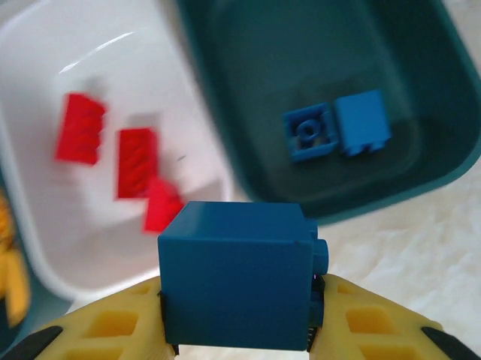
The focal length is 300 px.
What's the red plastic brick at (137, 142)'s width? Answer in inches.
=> 1.4
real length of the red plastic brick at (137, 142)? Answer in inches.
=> 2.4
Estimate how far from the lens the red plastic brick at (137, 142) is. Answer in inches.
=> 10.2
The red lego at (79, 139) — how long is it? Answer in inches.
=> 2.4
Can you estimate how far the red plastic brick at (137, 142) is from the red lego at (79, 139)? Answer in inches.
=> 2.2
